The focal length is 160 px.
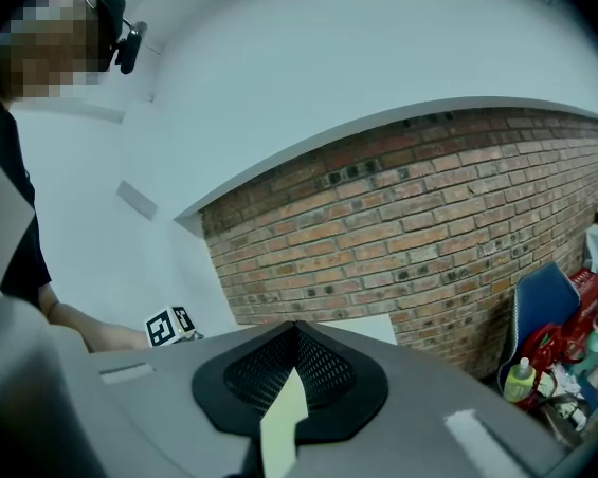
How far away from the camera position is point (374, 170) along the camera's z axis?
50.3cm

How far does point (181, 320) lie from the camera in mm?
225

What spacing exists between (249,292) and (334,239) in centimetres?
49.6

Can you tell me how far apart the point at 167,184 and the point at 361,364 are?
94.6 cm

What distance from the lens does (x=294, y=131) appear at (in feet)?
1.387

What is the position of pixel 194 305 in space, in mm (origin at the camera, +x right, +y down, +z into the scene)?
(-514, 320, 662)

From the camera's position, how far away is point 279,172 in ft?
2.017

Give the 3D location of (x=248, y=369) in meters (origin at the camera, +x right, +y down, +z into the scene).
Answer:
(-0.025, 0.063, 0.061)

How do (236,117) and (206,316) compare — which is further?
(206,316)

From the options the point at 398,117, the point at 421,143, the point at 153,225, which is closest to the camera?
the point at 398,117

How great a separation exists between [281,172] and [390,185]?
1.340 feet

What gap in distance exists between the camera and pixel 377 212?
1.714 feet

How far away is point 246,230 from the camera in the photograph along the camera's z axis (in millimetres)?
706

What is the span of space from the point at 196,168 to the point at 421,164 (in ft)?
2.774

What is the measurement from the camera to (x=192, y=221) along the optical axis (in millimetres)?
762

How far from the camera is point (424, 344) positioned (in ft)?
1.659

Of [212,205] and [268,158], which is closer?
[268,158]

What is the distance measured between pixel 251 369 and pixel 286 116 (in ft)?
1.850

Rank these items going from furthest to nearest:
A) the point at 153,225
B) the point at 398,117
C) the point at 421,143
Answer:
the point at 153,225 → the point at 421,143 → the point at 398,117

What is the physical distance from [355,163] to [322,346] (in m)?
0.582

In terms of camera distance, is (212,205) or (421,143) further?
(212,205)

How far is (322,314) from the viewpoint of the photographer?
64.2 cm

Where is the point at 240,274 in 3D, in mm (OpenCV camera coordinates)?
(-289, 175, 754)
